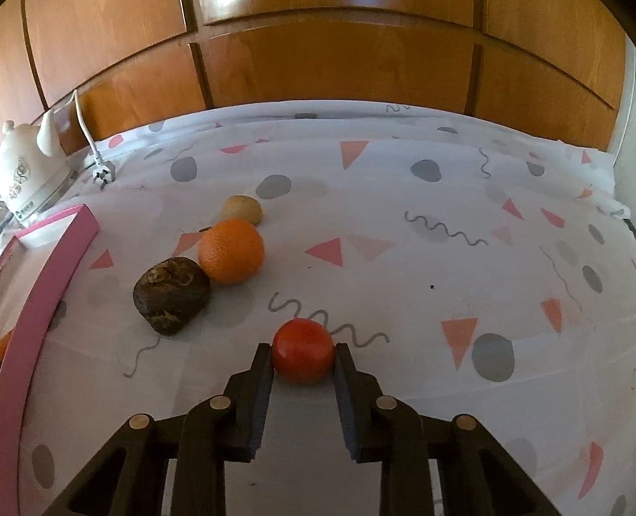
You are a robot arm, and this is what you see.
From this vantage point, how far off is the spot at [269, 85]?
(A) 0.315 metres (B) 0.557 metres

(A) 0.315 metres

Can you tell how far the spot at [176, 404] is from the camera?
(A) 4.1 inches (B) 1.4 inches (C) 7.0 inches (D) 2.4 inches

(A) 4.1 inches

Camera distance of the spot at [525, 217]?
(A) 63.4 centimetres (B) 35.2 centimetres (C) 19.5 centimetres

(C) 19.5 centimetres

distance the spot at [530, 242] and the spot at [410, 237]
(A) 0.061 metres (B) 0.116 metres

(B) 0.116 metres

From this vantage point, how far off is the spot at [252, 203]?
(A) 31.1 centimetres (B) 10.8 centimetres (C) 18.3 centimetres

(C) 18.3 centimetres

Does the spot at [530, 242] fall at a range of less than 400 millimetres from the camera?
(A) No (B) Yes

(B) Yes

